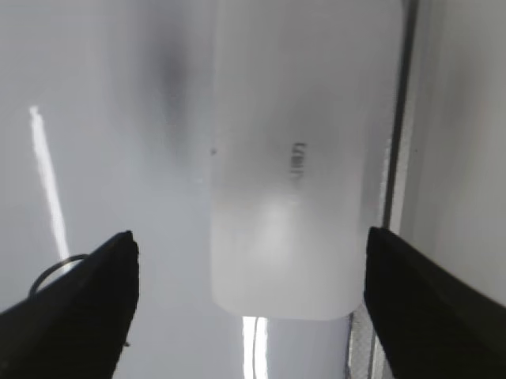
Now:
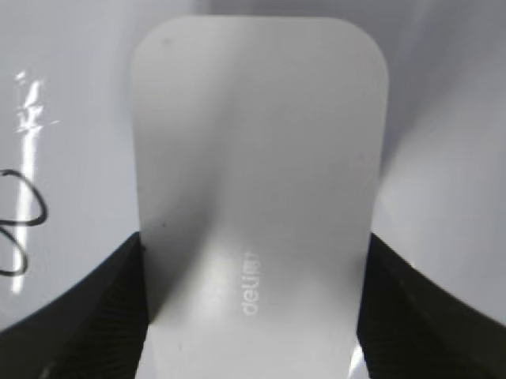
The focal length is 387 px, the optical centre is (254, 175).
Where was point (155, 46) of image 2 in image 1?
out of view
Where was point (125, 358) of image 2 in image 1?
on the gripper
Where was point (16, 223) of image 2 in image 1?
out of view
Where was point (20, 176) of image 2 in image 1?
out of view
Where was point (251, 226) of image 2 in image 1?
out of view
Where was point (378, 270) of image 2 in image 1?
on the gripper
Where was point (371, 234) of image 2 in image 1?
on the gripper
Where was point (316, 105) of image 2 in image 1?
out of view
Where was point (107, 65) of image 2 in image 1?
out of view
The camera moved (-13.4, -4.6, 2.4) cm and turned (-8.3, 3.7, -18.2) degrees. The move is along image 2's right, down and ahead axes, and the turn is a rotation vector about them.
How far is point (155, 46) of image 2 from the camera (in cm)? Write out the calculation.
In image 1: out of view, so can't triangulate
Estimated depth ≈ 9.3 cm
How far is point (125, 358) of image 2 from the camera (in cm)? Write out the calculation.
In image 1: it moves with the camera, so can't triangulate
Estimated depth ≈ 9.2 cm
